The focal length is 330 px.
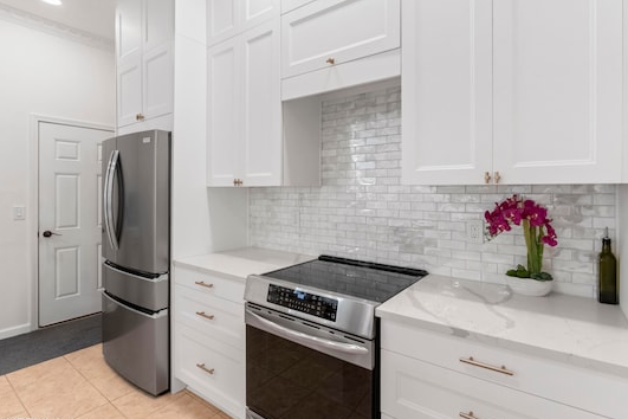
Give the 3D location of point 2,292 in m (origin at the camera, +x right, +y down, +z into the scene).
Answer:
(-2.78, 0.74, 3.26)

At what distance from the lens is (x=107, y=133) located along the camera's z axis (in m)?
3.82

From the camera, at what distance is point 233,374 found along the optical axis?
199 cm

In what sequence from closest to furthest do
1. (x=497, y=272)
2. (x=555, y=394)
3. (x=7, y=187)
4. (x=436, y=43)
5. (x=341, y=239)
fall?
(x=555, y=394), (x=436, y=43), (x=497, y=272), (x=341, y=239), (x=7, y=187)

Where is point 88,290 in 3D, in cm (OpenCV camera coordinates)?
(-238, 85, 379)

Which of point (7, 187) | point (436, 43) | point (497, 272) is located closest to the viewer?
point (436, 43)

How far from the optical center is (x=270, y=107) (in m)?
2.00

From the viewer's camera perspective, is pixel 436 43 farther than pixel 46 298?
No

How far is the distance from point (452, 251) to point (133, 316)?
213 cm

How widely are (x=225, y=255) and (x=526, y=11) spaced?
86.1 inches

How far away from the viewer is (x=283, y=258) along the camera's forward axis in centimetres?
231

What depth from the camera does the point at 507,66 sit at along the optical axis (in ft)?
3.86

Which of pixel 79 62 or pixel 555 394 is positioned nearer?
pixel 555 394

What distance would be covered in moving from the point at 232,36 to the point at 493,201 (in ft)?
6.24

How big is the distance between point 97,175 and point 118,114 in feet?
4.26

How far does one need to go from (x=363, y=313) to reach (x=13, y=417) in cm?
231

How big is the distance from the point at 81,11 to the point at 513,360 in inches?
163

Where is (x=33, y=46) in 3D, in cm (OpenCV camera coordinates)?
(-265, -156, 331)

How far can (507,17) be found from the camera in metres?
1.16

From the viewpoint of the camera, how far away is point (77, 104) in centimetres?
360

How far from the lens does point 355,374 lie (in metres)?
1.34

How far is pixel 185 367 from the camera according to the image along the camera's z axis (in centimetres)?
230

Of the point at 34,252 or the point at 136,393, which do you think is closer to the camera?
the point at 136,393
